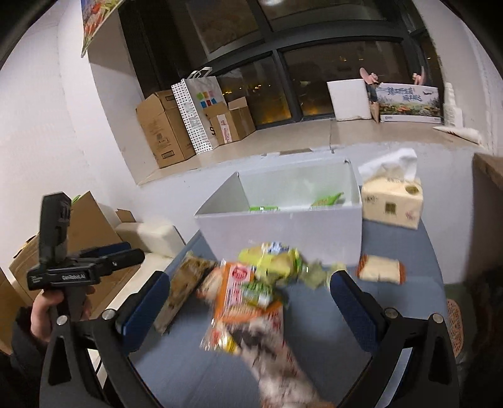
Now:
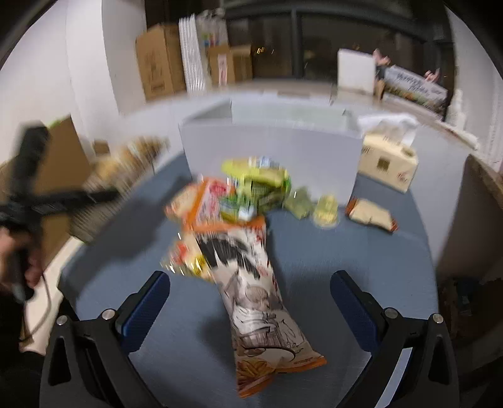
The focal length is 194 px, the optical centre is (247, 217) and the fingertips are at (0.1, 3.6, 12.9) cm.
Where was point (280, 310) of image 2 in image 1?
[293, 378]
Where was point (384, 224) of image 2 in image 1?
[392, 279]
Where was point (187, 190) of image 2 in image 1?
[213, 274]
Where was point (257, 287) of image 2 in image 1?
[274, 365]
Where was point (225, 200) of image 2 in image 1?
[246, 287]
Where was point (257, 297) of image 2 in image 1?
[274, 371]
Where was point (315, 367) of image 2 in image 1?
out of view
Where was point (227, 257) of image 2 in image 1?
[250, 344]
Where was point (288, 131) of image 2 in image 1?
[293, 214]
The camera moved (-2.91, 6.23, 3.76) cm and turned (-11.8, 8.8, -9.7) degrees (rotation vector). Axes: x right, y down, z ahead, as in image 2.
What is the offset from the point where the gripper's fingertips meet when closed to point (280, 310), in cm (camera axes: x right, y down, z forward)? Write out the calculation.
Match in image 1: (293, 378)
Lens distortion: large, but it has little effect on this depth
Without the rotation = (293, 378) rotated by (11.8, -8.8, 9.7) degrees = (238, 320)
Disparity in x = 238 - 280 = -42 px
Pixels from centre = 238 - 247 = -9 px
Depth = (focal length * move right - pixels from centre * move ahead) / disparity = (194 * (-2.91) - (-9) * 3.76) / (-42) = (-564.54 - (-33.84)) / (-42) = -530.7 / (-42) = 12.6 cm
Right of the camera: about 2.4 cm
Down from the camera: about 6.7 cm
Offset = (right, down, depth) - fingertips = (2.4, 6.7, 12.6) - (0.1, 3.6, 12.9) = (2.3, 3.1, -0.3) cm
Between the fingers? no
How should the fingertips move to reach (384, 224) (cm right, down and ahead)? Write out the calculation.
Match in image 1: (392, 279)
Lens distortion: too large to triangulate
Depth: about 22.1 cm
Right of the camera: about 19.1 cm
Down from the camera: about 1.1 cm
Offset = (right, down, depth) - fingertips = (19.1, 1.1, 22.1) - (0.1, 3.6, 12.9) = (19.0, -2.5, 9.2) cm
Between the fingers? no
